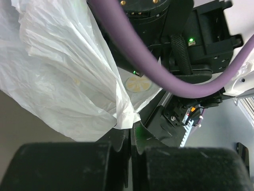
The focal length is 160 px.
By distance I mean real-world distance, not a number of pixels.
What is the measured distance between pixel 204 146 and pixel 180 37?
14.0 cm

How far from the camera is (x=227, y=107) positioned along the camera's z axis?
2.088ft

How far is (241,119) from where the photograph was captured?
2.201 feet

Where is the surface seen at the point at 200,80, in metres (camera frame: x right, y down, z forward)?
(0.087, -0.019, 0.189)

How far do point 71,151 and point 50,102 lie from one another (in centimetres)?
15.7

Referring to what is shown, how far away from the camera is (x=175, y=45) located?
0.512ft

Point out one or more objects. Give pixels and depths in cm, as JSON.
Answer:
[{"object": "bag", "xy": [59, 80], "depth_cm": 16.5}]

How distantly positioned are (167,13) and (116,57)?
8.1 centimetres

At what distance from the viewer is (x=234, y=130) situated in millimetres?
618

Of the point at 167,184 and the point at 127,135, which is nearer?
the point at 167,184

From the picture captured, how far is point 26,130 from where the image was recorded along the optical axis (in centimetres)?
25.5

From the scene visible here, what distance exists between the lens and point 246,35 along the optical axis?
0.505 feet

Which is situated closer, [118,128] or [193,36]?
[118,128]

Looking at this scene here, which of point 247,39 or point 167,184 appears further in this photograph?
point 247,39

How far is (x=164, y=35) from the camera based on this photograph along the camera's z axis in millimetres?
148

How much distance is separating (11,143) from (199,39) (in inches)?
12.01

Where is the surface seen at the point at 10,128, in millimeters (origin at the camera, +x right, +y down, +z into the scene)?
(-189, 53, 243)

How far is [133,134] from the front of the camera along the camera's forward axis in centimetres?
9.1
